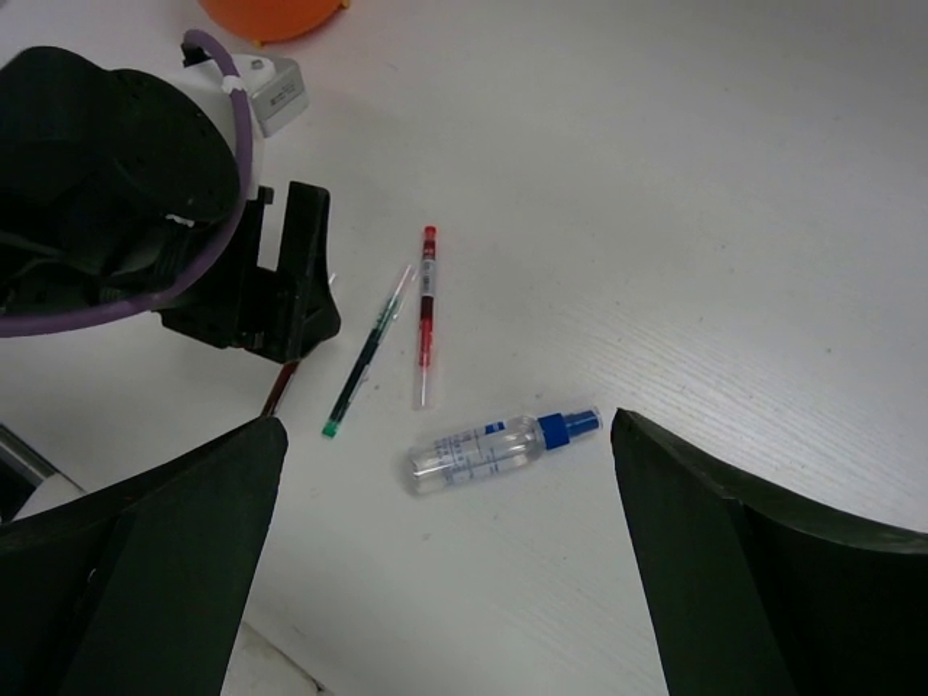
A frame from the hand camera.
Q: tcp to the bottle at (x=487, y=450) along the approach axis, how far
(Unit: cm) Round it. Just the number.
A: 11
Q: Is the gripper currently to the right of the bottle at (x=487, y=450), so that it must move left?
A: No
